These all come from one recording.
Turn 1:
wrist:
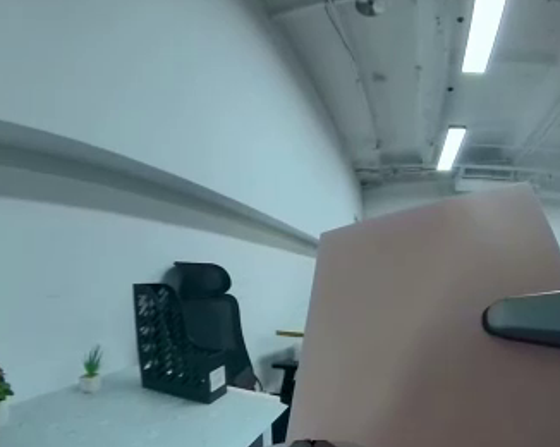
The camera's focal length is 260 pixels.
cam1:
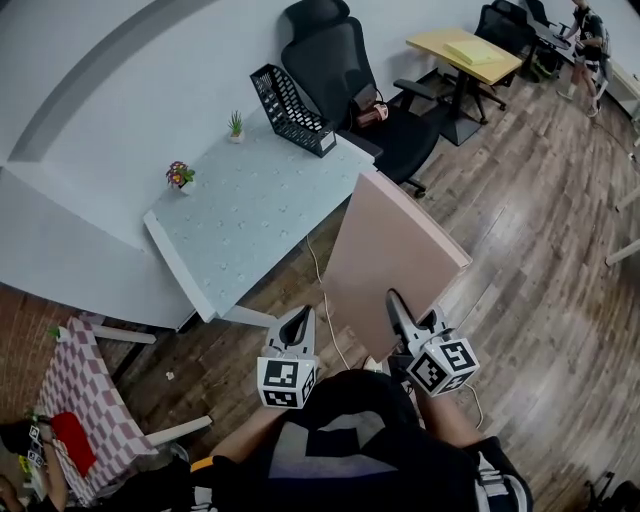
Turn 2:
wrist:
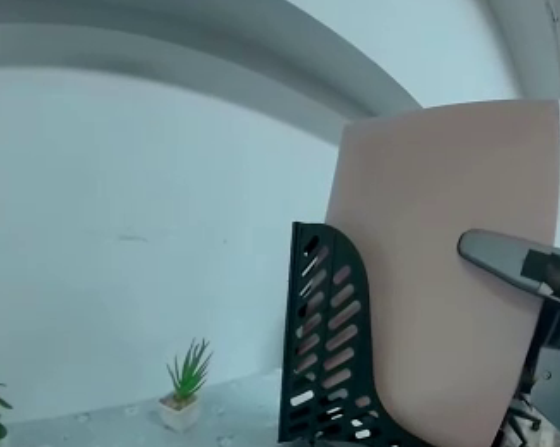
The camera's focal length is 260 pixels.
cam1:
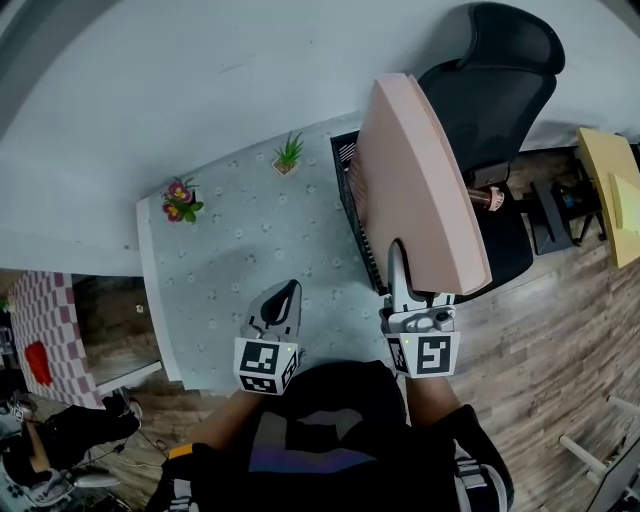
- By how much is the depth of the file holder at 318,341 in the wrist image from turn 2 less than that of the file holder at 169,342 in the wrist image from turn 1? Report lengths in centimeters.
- 36.6 cm
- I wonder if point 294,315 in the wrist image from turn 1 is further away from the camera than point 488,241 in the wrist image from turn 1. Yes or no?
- yes
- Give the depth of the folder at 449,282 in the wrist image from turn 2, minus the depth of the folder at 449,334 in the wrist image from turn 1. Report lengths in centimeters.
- 3.9 cm
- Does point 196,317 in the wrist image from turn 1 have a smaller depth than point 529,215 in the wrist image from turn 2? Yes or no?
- no
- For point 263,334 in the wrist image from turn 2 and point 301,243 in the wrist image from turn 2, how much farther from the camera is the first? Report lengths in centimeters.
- 25.4 cm
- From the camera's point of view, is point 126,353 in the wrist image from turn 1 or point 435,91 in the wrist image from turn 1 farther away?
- point 435,91 in the wrist image from turn 1
